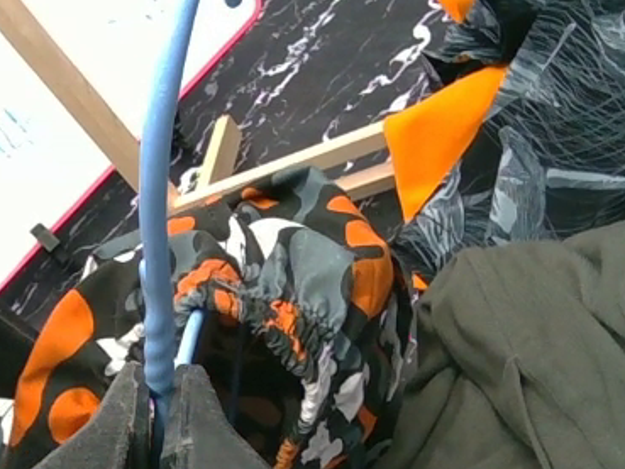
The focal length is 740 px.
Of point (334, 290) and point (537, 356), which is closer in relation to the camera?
point (334, 290)

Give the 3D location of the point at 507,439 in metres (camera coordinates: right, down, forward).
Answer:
(0.071, 0.077, 0.280)

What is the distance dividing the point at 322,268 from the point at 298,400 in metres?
0.04

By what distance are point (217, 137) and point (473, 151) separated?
0.803 feet

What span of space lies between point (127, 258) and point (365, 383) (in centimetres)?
8.3

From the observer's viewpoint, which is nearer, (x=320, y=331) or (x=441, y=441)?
(x=320, y=331)

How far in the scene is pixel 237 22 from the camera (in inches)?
26.63

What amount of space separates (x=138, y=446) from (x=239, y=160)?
0.52m

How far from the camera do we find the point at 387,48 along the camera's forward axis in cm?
61.4

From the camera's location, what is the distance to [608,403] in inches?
9.48

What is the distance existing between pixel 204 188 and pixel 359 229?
12.40 inches

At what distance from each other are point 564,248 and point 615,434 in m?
0.08

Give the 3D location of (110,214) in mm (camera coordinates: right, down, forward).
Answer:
(-184, -18, 653)

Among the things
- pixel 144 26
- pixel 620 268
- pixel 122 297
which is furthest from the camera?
pixel 144 26

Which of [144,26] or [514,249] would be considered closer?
[514,249]

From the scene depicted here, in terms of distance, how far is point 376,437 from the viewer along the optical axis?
0.24 metres

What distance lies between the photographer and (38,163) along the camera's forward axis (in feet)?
2.07

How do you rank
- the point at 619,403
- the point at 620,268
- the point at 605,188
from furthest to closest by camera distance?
the point at 605,188 > the point at 620,268 > the point at 619,403

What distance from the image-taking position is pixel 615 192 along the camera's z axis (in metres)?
0.35

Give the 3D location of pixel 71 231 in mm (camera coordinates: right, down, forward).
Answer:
(-225, -3, 664)

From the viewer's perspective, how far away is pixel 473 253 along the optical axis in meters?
0.32

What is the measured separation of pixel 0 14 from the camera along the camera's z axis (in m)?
0.41

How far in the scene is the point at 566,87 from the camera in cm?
37.1
